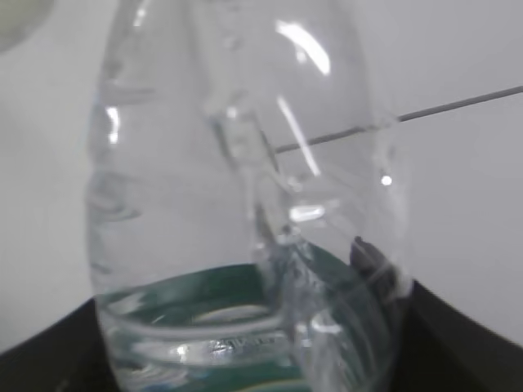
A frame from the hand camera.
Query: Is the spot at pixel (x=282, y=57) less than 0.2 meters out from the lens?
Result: No
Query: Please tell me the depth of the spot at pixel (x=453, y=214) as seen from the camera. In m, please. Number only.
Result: 0.296
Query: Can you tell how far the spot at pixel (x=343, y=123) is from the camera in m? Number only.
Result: 0.312
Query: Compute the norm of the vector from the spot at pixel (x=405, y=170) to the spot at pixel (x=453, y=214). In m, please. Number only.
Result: 0.046
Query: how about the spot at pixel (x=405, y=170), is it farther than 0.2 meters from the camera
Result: Yes
